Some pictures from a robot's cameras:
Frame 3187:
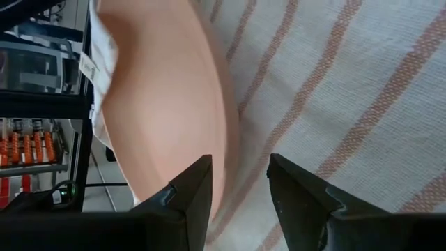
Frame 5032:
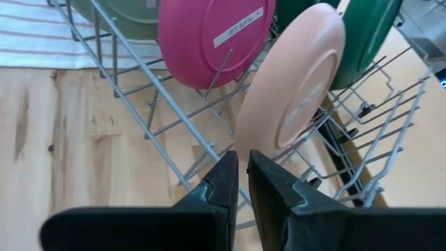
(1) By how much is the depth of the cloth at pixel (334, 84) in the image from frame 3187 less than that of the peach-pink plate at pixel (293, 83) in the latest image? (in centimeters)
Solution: 8.9 centimetres
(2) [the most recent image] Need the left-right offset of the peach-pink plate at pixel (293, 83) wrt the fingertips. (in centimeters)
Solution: right 5.0 centimetres
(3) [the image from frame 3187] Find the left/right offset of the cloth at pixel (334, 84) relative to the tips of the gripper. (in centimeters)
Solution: right 4.3 centimetres
